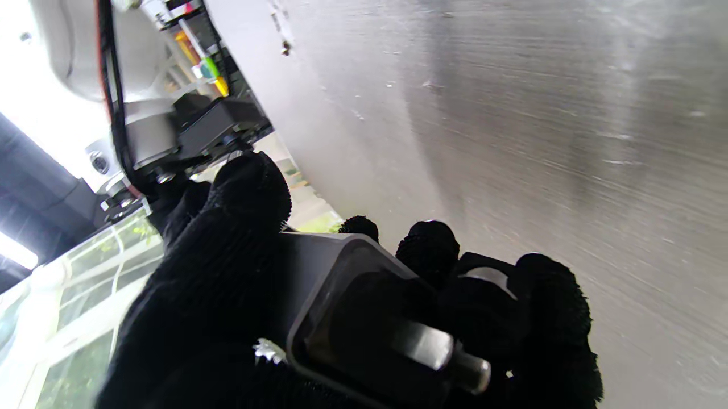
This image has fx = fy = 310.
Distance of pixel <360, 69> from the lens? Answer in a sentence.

Pixel <360, 69> is at a depth of 0.252 metres.

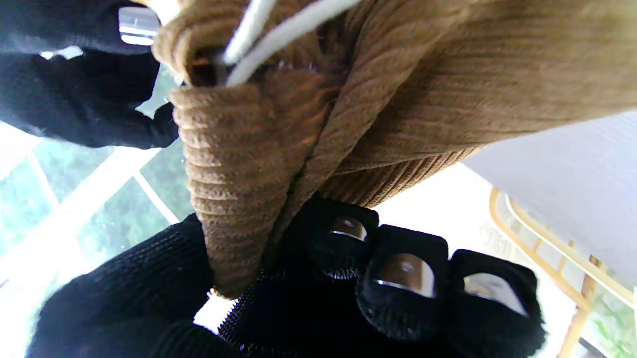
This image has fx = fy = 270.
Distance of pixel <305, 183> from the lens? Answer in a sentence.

Pixel <305, 183> is at a depth of 0.096 metres.

